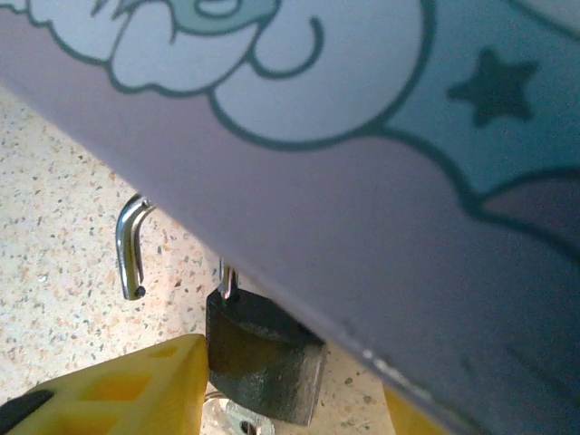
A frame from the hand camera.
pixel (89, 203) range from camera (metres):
0.148
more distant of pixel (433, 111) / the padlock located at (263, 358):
padlock located at (263, 358)
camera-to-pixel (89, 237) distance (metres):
0.145
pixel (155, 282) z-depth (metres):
0.128
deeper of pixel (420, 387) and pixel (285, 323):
pixel (285, 323)
